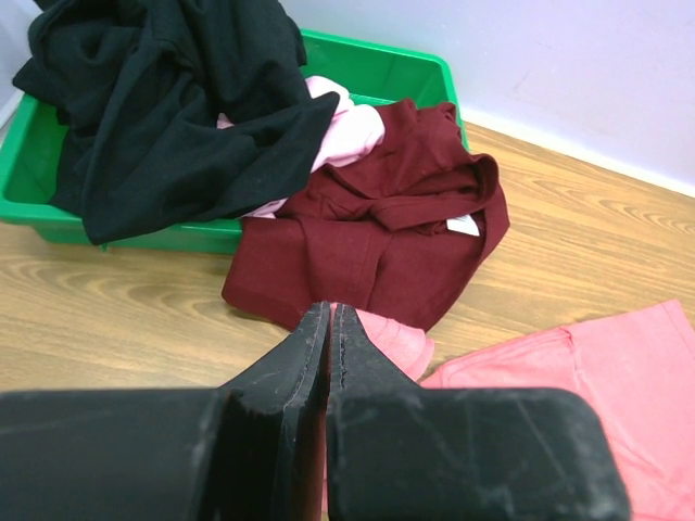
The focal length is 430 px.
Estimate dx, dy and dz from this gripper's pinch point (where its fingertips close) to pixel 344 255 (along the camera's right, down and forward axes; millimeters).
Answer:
(2, -24, 162)

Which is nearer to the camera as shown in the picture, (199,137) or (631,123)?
(199,137)

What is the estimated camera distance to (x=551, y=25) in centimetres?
42.1

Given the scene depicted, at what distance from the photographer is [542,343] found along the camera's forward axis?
0.394 m

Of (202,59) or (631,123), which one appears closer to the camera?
(202,59)

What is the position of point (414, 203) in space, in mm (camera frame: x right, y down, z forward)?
(49, -48, 324)

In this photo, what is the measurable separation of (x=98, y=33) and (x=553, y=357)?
432 millimetres

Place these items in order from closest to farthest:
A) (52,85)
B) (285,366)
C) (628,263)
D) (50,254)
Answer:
(285,366) < (52,85) < (50,254) < (628,263)

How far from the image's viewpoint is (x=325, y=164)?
0.337 m

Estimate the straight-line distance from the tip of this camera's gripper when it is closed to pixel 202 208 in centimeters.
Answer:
17.3

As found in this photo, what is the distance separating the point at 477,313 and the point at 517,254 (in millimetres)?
91

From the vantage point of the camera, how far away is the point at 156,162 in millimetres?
255

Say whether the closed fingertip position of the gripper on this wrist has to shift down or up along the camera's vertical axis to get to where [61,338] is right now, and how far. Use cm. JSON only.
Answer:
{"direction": "down", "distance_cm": 3.5}

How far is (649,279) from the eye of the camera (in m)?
0.475

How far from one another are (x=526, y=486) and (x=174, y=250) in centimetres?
35.8

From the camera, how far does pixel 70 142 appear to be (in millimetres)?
305

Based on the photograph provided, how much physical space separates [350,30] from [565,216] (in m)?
0.317

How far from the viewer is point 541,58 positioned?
45.2 centimetres

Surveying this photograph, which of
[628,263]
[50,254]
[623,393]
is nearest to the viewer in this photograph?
[50,254]

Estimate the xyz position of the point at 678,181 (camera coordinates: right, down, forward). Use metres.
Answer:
(0.440, -0.114, 0.564)

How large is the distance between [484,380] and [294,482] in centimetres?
32.7

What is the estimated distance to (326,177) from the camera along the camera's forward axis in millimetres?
343

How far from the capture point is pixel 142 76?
0.253 meters

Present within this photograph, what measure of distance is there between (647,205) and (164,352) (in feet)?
1.900

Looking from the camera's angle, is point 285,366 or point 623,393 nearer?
point 285,366

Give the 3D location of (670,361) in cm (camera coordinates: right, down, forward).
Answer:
(32.6, 9.7, 42.8)

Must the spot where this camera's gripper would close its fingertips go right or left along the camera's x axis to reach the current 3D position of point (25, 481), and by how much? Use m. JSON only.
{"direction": "left", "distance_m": 0.017}
